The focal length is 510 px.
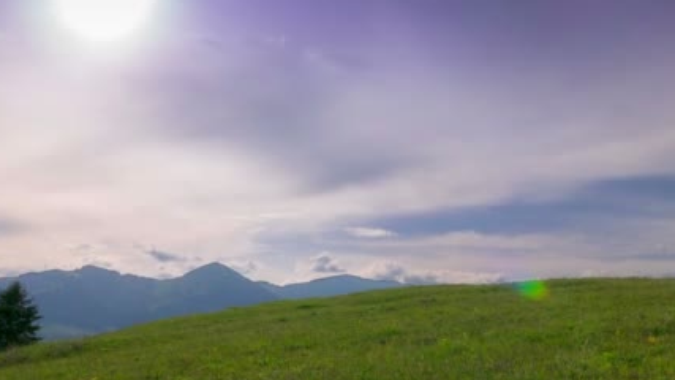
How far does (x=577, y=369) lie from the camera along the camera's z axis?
1236cm

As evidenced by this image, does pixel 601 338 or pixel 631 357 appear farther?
pixel 601 338

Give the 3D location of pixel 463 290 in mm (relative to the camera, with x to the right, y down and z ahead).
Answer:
(9979, 7903, 40326)

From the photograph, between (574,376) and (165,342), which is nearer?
(574,376)

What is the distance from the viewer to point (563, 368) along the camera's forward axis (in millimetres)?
12664

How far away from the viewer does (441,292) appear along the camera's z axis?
4095cm

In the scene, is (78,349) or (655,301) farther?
(78,349)

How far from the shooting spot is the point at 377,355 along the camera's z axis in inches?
697

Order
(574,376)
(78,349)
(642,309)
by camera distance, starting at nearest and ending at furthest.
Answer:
(574,376)
(642,309)
(78,349)

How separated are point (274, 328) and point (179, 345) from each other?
5485 millimetres

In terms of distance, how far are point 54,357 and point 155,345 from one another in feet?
17.7

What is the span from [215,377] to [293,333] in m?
9.51

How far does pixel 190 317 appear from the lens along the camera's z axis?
47.6 meters

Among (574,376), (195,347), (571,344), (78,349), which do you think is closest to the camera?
(574,376)

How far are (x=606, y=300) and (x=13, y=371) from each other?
1141 inches

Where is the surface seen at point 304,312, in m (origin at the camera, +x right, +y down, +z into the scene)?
(-2.40, 9.10, 38.80)

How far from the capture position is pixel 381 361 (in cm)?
1642

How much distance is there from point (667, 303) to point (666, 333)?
7.55 metres

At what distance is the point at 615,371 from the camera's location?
12.0 meters

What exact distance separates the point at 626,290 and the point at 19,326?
66567 mm

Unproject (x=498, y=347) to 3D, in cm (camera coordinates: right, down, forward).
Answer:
(516, 501, 1641)

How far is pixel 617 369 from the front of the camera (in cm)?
1208

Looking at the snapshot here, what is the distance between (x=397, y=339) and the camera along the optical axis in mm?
20869
